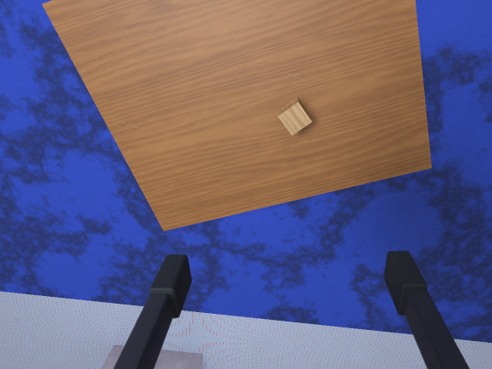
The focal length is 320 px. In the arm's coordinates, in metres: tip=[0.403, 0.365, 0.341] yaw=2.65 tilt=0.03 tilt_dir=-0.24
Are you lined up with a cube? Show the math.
Cube: pixel (294, 116)
Where the gripper would land: (290, 100)
Gap right in the image ≈ 0.004 m
Gap up in the image ≈ -0.010 m
Image right, in the arm's axes = (cos(yaw), sin(yaw)) = (cos(2.65), sin(2.65)) = (-0.882, 0.472)
Image up, in the arm's axes = (-sin(yaw), cos(yaw)) = (-0.472, -0.882)
Move = gap right × image right + gap up × image up = 0.004 × (-0.882, 0.472) + (-0.010) × (-0.472, -0.882) = (0.001, 0.011) m
Target = tip + move = (0.403, 0.365) + (0.001, 0.011) = (0.404, 0.376) m
Distance to move = √(0.001² + 0.011²) = 0.011 m
Lined up (within 0.02 m)? 0.011 < 0.02, so yes
